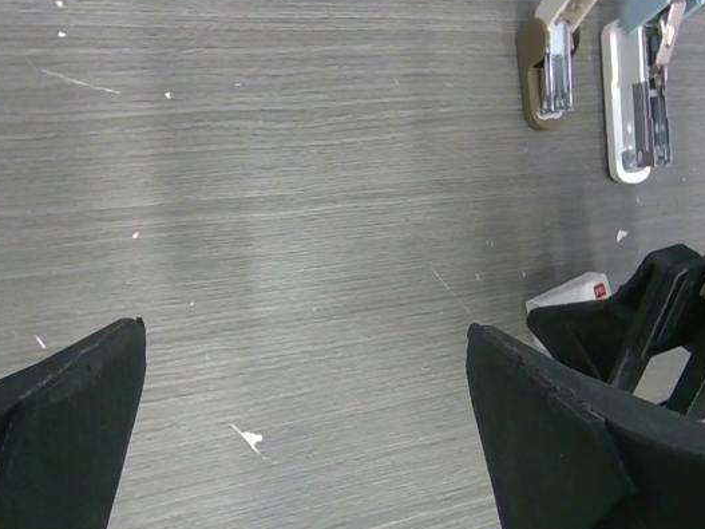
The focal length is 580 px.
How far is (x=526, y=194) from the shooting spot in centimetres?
37.3

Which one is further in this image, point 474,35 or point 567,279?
point 567,279

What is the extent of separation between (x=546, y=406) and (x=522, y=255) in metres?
0.287

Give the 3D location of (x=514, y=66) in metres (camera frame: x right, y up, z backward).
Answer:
(0.100, 0.122, -0.363)

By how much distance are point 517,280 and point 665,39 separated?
0.549ft

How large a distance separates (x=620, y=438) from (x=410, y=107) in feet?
0.930

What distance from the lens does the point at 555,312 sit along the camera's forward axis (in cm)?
33.3

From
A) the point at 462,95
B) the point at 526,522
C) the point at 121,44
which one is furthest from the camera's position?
the point at 462,95

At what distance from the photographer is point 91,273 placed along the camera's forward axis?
280 mm

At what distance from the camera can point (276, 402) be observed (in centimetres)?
32.1

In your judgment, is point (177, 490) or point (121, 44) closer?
point (121, 44)

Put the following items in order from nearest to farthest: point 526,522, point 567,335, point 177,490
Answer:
point 526,522 → point 177,490 → point 567,335

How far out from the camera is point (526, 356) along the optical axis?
11.6cm

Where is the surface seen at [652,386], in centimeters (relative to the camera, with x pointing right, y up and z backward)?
(20.7, -8.5, -41.3)

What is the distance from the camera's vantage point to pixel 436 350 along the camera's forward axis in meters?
0.357

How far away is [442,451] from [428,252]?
125mm

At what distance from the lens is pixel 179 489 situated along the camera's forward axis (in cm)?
30.5

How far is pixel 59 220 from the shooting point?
0.273 m

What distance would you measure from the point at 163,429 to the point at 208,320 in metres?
0.062

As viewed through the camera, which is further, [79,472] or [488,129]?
[488,129]

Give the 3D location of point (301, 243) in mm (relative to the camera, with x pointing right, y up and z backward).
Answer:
(-28, 12, -320)

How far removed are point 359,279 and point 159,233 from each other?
0.374ft

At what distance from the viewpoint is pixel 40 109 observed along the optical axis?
26.6 centimetres
